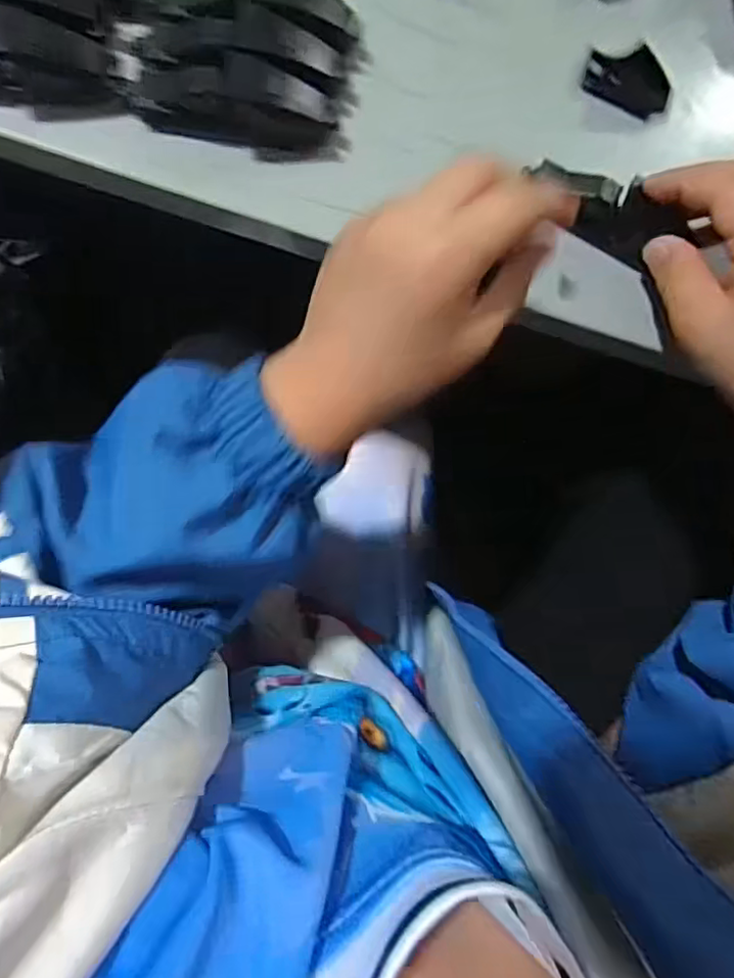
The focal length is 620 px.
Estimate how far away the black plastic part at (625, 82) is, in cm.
26.9
